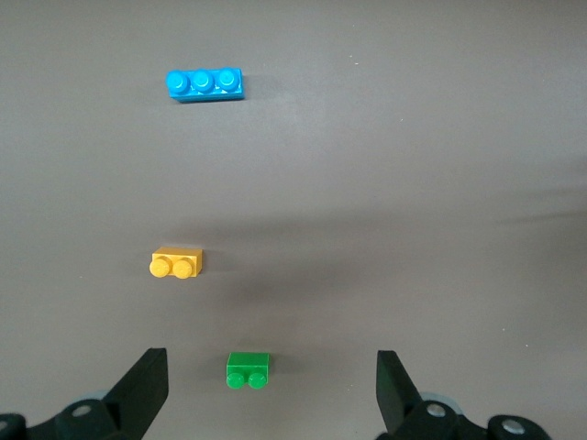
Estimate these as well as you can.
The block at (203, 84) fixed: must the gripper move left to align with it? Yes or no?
yes

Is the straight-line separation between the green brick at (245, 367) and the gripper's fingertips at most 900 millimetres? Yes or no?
yes

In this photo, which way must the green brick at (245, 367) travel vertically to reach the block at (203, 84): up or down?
up

